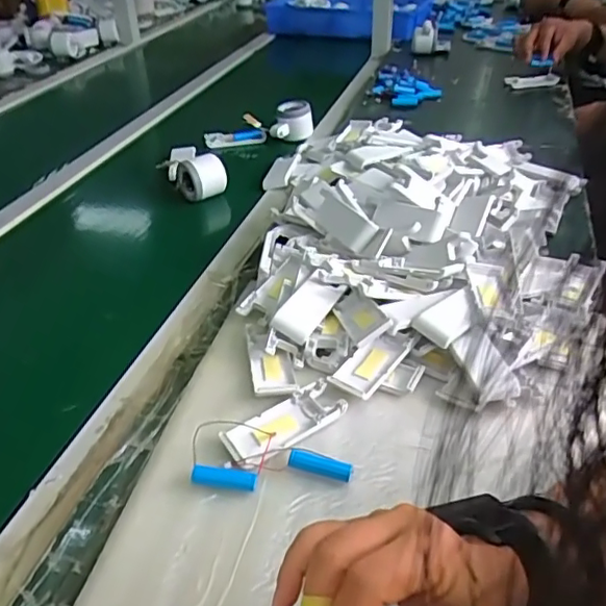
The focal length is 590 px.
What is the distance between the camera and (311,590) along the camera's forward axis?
26.9cm

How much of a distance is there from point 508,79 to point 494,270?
0.836m

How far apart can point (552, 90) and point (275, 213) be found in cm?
83.3

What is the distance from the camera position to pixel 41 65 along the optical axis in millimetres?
1355

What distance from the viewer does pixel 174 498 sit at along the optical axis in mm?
456

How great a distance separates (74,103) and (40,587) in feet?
4.520

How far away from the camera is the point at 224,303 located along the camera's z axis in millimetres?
631

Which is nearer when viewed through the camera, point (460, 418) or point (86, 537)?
point (86, 537)

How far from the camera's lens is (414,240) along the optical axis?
2.135ft

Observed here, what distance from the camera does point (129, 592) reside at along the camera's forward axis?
1.294ft

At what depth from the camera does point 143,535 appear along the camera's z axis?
0.430 metres

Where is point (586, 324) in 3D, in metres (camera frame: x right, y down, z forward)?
(0.283, 0.021, 0.588)

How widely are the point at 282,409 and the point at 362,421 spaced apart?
0.069 metres

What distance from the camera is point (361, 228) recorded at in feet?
2.165

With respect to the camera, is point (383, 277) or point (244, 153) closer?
point (383, 277)

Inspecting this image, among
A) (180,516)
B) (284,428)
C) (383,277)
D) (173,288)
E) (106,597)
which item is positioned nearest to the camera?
(106,597)

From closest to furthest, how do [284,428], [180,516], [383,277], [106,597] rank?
1. [106,597]
2. [180,516]
3. [284,428]
4. [383,277]

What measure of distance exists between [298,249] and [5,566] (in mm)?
426

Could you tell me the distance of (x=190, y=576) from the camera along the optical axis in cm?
40.4

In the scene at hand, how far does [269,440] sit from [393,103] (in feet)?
2.851

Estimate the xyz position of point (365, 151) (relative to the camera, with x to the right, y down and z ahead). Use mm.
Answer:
(92, -220, 858)

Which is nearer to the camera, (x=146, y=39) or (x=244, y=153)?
(x=244, y=153)

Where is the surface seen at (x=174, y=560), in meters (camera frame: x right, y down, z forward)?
(-0.090, 0.181, 0.415)
